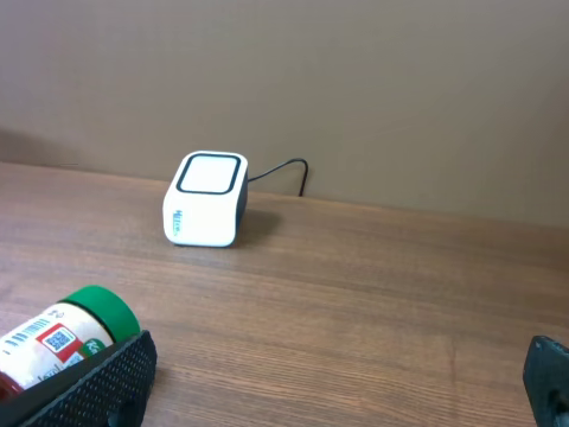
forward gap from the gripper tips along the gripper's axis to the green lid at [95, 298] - 16 cm
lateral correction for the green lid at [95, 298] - left
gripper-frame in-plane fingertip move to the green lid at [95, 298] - left: 18 cm; down: 11 cm
